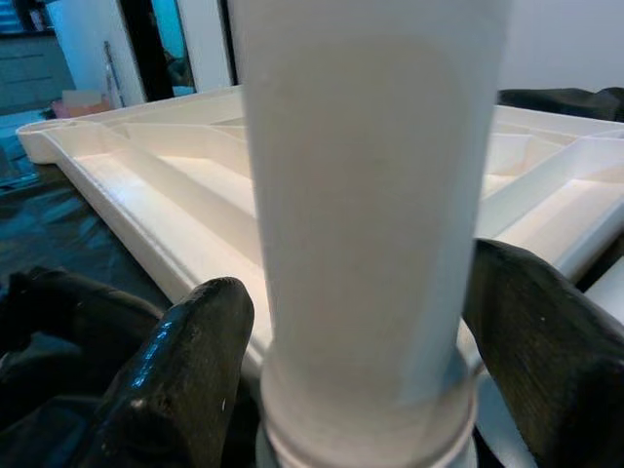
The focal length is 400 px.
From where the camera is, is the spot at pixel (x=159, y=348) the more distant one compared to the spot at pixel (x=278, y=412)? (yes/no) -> No.
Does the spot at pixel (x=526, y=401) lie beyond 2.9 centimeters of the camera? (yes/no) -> Yes.
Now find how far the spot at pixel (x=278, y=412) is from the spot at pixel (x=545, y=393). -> 5.2 centimeters.
